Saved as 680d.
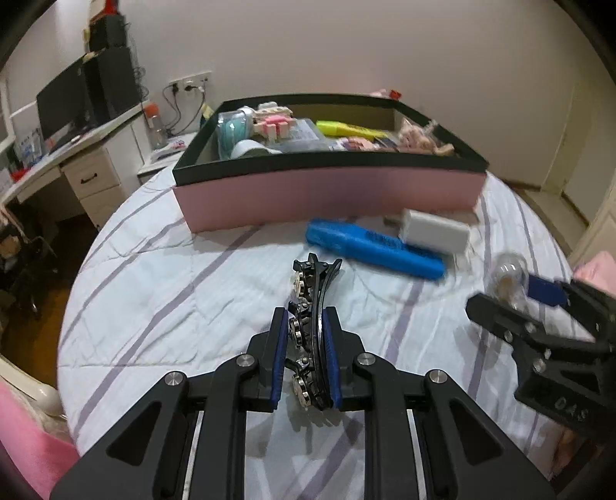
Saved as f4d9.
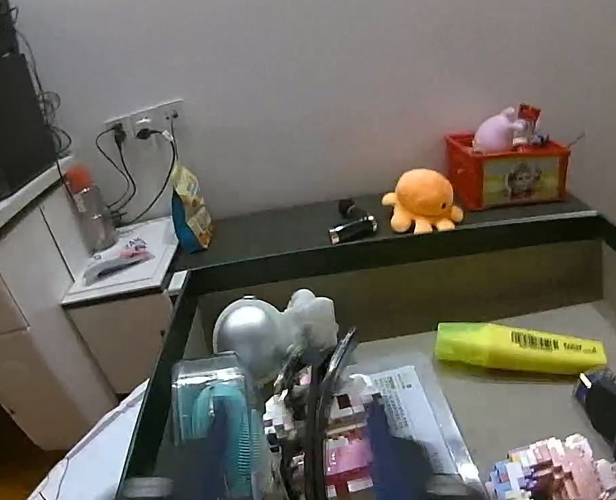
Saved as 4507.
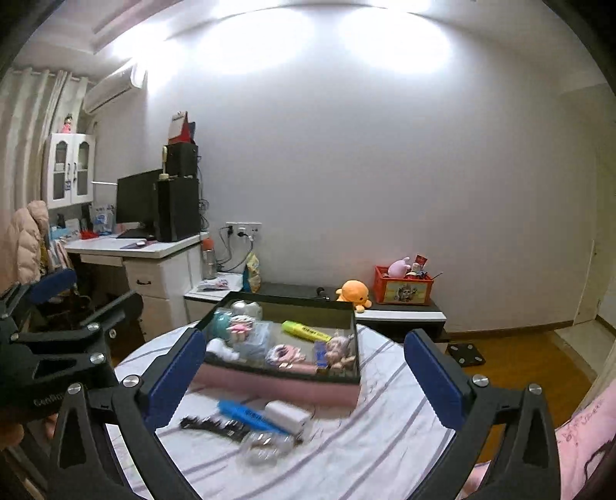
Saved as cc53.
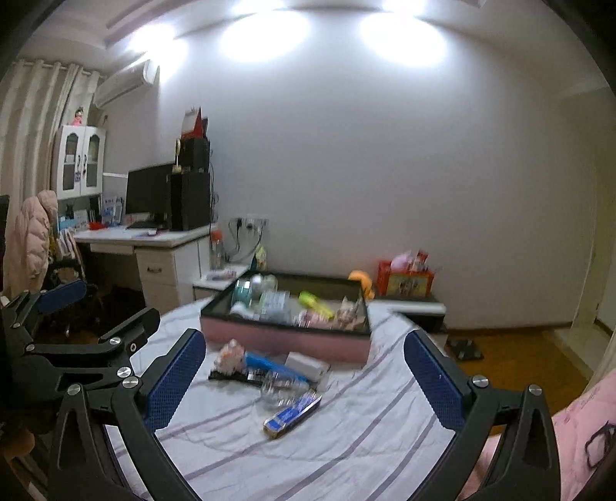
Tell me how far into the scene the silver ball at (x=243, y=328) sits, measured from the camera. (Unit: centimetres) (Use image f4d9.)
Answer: 20.0 centimeters
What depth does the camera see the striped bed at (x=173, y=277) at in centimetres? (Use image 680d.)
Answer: 14.8 centimeters
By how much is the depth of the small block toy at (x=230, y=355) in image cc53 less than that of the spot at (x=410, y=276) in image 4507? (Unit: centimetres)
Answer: 97.2 centimeters
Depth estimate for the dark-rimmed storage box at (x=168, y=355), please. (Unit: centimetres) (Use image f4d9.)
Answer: 18.1 centimeters
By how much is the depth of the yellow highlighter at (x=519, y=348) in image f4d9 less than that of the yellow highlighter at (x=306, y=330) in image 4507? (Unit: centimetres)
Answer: 25.6 centimeters
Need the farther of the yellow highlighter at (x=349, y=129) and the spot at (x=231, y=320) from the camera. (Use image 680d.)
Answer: The yellow highlighter at (x=349, y=129)
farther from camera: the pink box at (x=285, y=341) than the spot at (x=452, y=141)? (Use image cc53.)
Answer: No
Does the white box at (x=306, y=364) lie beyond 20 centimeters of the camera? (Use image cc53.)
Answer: Yes
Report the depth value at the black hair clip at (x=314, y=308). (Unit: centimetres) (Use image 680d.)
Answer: 11.3 centimeters
